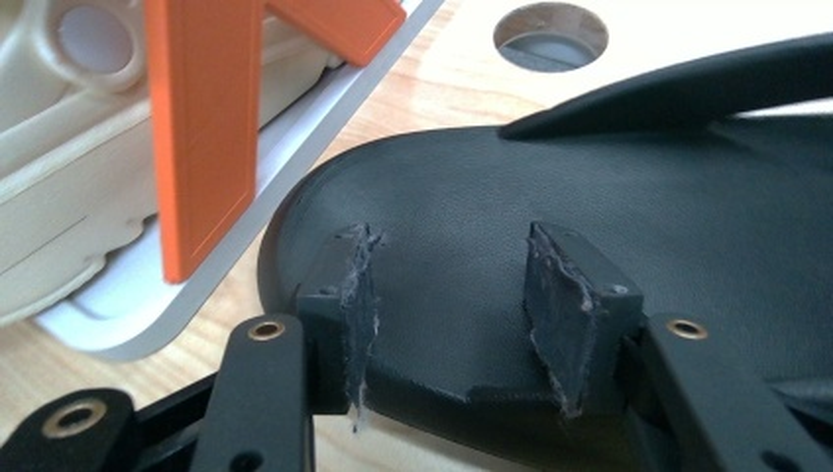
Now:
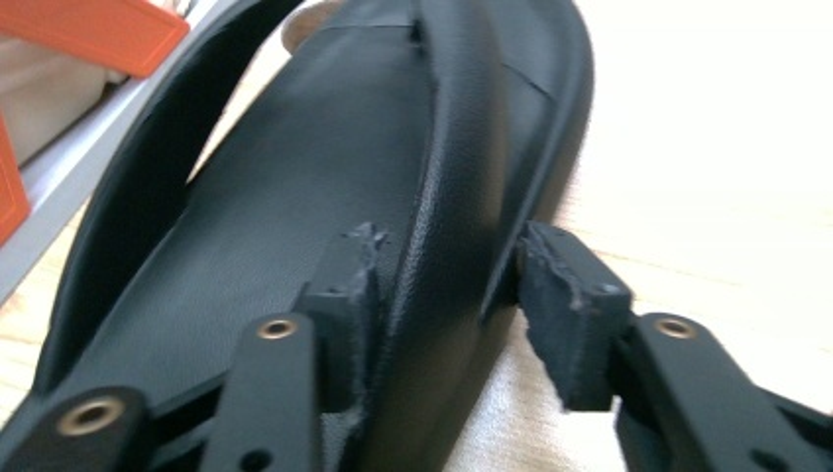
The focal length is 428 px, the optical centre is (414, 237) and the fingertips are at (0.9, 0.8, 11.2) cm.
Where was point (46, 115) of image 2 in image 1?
[273, 96]
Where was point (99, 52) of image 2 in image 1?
[334, 35]
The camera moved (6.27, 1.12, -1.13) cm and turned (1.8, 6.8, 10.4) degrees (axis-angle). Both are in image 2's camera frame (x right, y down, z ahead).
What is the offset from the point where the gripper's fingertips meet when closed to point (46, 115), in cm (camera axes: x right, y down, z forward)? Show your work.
Match in image 1: (273, 96)
Lens distortion: small
Corrected for the turn = (273, 96) rotated by (-1.8, -6.8, -10.4) degrees = (193, 137)
Parallax in x = 193 - 46 = 147 px
Pixels from centre = 193 - 414 = -221 px
Depth = (focal length * move right - pixels from centre * move ahead) / parallax = (428 * 6.27 - (-221) * (-1.13)) / 147 = (2683.56 - 249.73) / 147 = 2433.83 / 147 = 16.6 cm
Right of the camera ≈ -14.5 cm
Down from the camera ≈ -4.8 cm
From the fingertips = (right, down, depth) - fingertips = (-14.5, -4.8, 16.6) - (0.9, 0.8, 11.2) = (-15.4, -5.6, 5.4) cm
Would closing now pinch that exact spot? no
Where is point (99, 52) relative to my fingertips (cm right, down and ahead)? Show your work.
Match in image 1: (334, 35)
Lens distortion: small
Corrected for the turn = (334, 35) rotated by (-1.8, -6.8, -10.4) degrees = (247, 67)
Parallax in x = 247 - 99 = 148 px
Pixels from centre = 247 - 414 = -167 px
Depth = (focal length * move right - pixels from centre * move ahead) / parallax = (428 * 6.27 - (-167) * (-1.13)) / 148 = (2683.56 - 188.71) / 148 = 2494.85 / 148 = 16.9 cm
Right of the camera = (x - centre x) * depth / focal length = (99 - 414) * 16.9 / 428 = -12.4 cm
Down from the camera = (y - centre y) * depth / focal length = (52 - 237) * 16.9 / 428 = -7.3 cm
From the fingertips = (right, down, depth) - fingertips = (-12.4, -7.3, 16.9) - (0.9, 0.8, 11.2) = (-13.3, -8.1, 5.7) cm
Would closing now pinch that exact spot? no
